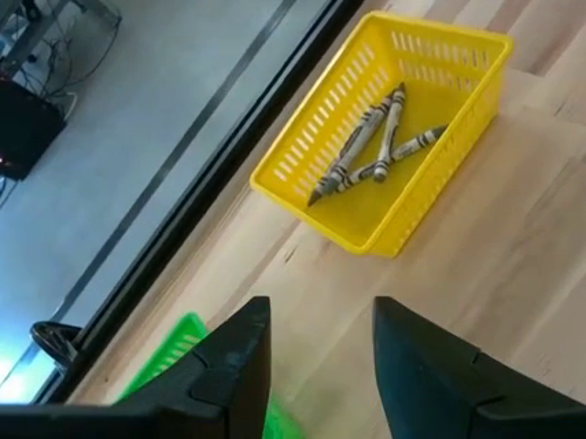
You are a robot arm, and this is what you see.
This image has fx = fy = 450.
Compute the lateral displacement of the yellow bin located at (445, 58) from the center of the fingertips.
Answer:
9.5 cm to the right, more or less.
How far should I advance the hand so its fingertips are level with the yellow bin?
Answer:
Close to 22.0 cm.
